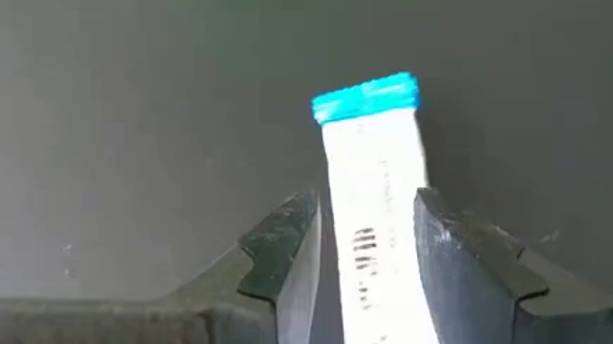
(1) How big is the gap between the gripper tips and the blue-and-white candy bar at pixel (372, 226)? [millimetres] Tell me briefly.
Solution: approx 22 millimeters
